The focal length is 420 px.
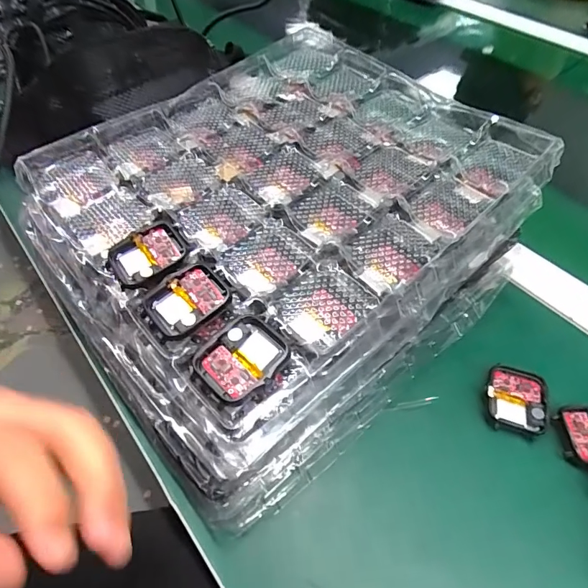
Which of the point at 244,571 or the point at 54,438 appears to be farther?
the point at 244,571

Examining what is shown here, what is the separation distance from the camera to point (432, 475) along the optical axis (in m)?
0.264

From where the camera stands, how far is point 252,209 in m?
0.287

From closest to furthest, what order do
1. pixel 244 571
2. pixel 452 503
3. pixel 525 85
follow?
pixel 244 571
pixel 452 503
pixel 525 85

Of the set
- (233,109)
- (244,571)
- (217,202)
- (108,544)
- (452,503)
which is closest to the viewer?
(108,544)

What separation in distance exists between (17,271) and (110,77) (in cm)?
108.6

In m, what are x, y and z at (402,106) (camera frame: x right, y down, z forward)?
(0.092, -0.159, 0.351)

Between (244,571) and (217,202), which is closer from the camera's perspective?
(244,571)

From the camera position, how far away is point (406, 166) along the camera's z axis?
30.6 centimetres

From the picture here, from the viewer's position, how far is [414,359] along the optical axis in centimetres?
28.3

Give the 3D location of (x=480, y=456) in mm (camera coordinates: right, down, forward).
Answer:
(120, 104, 266)

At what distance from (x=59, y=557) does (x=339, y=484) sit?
0.159 metres

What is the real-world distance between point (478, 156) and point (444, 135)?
4.0cm

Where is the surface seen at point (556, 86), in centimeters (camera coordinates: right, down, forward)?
(64.2, -50.7, 101.5)

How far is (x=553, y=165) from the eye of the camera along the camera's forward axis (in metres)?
0.275

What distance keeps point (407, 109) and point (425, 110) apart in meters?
0.016

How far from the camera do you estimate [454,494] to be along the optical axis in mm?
259

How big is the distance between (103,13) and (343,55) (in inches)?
11.15

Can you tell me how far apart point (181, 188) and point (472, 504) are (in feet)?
0.939

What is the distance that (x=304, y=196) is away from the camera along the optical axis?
28.9cm

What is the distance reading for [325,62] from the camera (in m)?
0.378

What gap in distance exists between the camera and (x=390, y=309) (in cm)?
24.0

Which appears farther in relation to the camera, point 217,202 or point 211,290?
point 217,202
